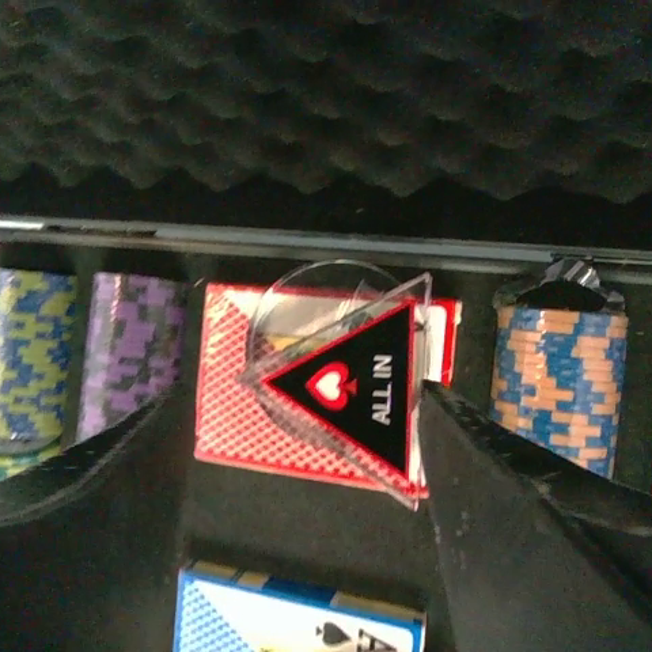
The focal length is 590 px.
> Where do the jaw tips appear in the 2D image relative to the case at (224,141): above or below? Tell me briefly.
In the 2D image, the jaw tips are below the case at (224,141).
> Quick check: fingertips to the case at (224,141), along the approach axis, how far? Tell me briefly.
Roughly 3.3 inches.
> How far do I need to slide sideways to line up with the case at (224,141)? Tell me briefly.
1.0 inches left, approximately.
